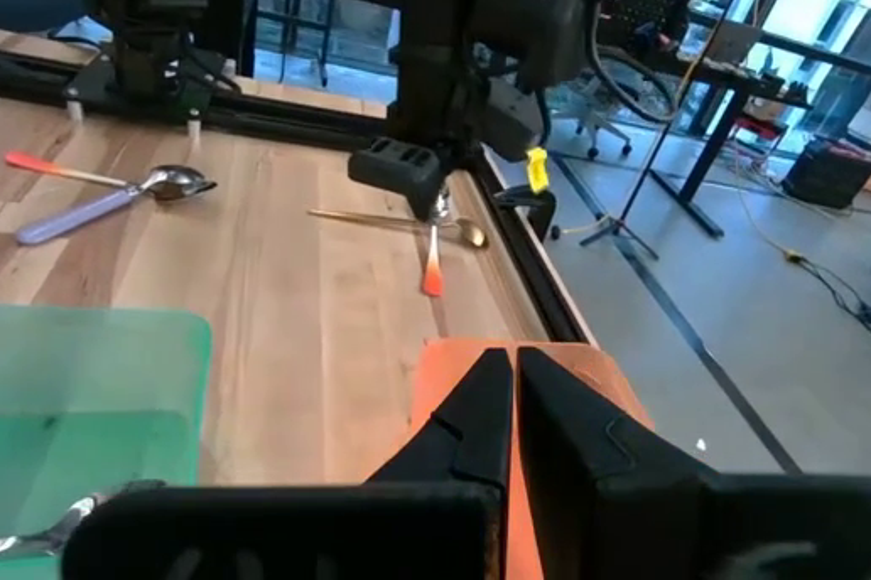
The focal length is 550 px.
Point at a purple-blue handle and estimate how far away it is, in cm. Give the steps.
Pixel: (41, 231)
Edge pixels: (17, 240), (137, 194)
Apparent span = sqrt((137 - 17)^2 + (240 - 194)^2) = 129 px
Actual span: about 9.2 cm
Distance from the camera = focal length * actual span / apparent span = 550 * 9.2 / 129 = 39.2 cm
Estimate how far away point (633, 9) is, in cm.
212.1
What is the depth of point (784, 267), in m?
2.935
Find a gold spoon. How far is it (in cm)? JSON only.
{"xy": [470, 231], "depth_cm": 55.5}
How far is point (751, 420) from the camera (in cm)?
182.4
